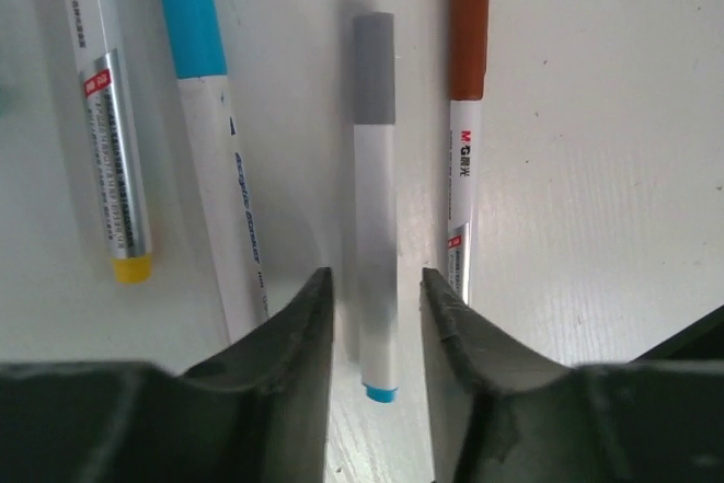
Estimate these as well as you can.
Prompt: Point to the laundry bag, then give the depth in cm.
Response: The camera can't see the laundry bag from here.

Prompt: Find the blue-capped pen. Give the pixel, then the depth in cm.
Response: <213, 167>, 12.7 centimeters

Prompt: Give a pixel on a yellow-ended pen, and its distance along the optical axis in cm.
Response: <112, 122>, 11.4 centimeters

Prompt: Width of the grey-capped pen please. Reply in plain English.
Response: Around 1.3 centimeters, I'd say.

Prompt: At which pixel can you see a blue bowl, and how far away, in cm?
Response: I don't see any blue bowl in this image.

